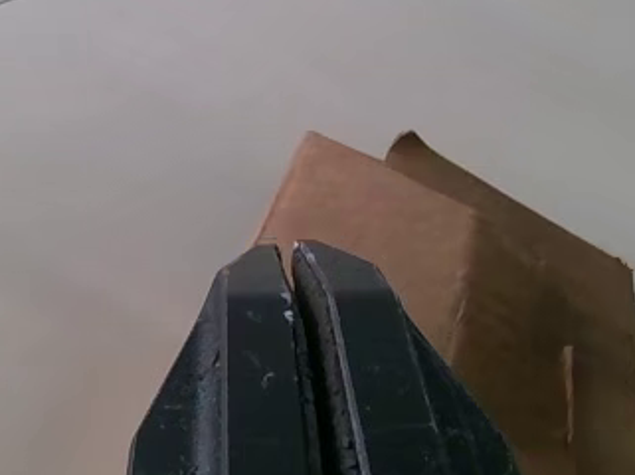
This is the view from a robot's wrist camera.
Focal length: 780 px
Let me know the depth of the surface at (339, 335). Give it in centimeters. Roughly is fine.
7
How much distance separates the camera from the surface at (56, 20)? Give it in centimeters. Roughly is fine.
27
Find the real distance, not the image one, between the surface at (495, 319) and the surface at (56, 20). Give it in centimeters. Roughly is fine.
21
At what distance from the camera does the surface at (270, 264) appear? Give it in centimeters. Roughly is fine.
9
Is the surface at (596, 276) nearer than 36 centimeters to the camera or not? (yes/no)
yes
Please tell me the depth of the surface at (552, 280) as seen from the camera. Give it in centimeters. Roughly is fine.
14
